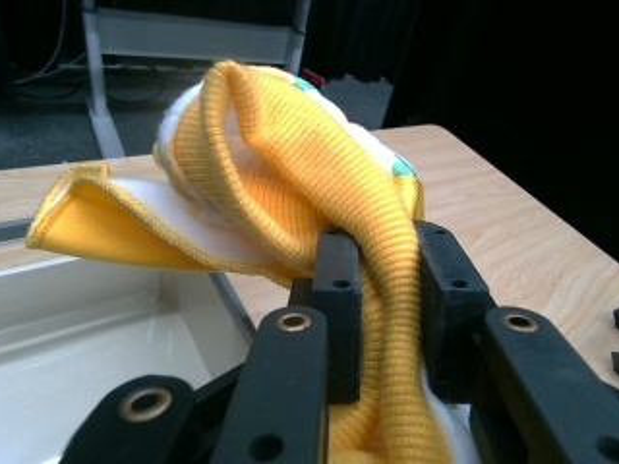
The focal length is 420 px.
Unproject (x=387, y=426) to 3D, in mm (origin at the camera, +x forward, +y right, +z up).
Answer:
(79, 15, -37)

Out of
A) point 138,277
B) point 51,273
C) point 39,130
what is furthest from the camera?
point 39,130

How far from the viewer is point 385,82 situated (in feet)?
8.533

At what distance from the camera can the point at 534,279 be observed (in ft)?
1.491

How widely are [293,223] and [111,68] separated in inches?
80.23

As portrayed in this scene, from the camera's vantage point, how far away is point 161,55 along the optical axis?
152.9 centimetres

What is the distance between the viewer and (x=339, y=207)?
3.92 inches

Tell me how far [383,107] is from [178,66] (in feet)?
3.494

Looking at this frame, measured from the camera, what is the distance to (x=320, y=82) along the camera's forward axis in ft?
7.613

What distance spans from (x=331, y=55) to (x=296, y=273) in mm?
2408

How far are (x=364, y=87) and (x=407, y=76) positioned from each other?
1.050m

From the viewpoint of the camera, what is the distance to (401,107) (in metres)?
1.495

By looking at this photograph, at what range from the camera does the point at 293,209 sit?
11.2 centimetres

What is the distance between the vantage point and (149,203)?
0.120 meters

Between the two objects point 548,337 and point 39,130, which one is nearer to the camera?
point 548,337

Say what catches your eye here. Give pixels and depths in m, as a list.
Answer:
- yellow ribbed-knit garment [318, 174]: 0.102 m
- white tray [47, 327]: 0.294 m

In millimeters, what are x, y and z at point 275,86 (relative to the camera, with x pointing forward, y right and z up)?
(106, -8, 37)

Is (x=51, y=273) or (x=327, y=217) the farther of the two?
(x=51, y=273)
